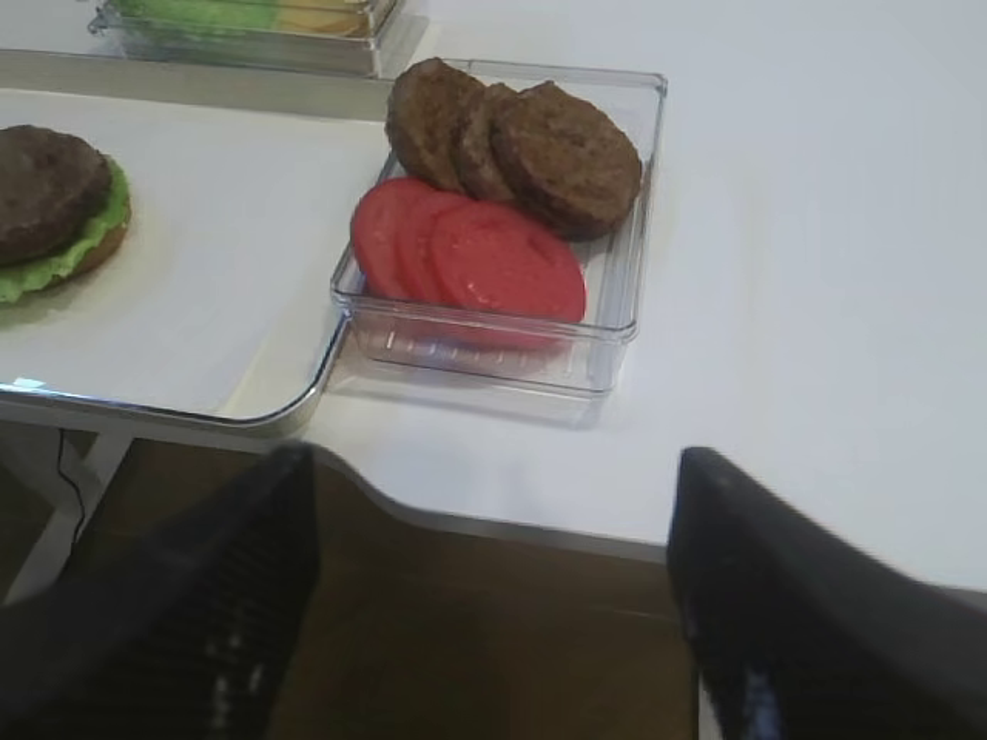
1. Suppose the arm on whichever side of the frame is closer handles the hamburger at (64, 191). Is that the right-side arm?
no
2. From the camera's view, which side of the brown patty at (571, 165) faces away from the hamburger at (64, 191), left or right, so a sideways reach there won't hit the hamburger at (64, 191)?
right
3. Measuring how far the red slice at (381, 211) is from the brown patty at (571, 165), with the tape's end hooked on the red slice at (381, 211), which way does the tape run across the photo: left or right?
right
